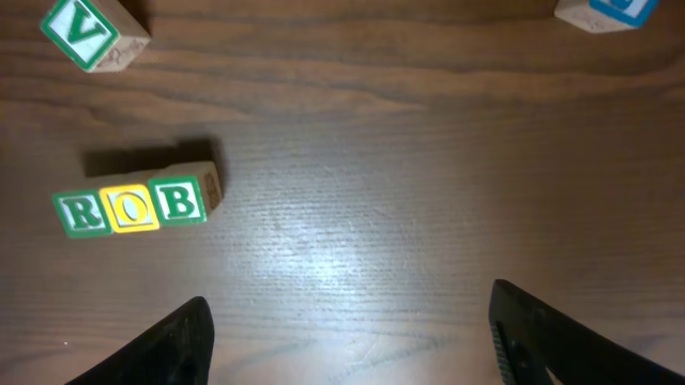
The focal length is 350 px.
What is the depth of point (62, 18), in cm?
17.1
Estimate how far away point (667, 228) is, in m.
0.235
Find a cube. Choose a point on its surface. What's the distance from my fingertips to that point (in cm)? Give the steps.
Where the fingertips would meet: at (338, 318), depth ≈ 9.5 cm
Cube: at (184, 185), depth ≈ 20.0 cm
Forward = object depth - fingertip depth = 20.0 - 9.5 = 10.5 cm
Right of the fingertips ≈ -8.9 cm
Down from the fingertips ≈ -3.8 cm
Total distance = √(forward² + right² + down²) = √(10.5² + (-8.9)² + (-3.8)²) = 14.3 cm
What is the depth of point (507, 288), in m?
0.085
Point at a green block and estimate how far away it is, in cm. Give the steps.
Pixel: (79, 208)
Edges: (73, 191), (90, 236)
Apparent size = √((90 - 73)² + (236 - 191)²) = 48 px
Physical size ≈ 2.9 cm
Depth = focal length · physical size / apparent size = 350 · 2.9 / 48 = 21.1 cm
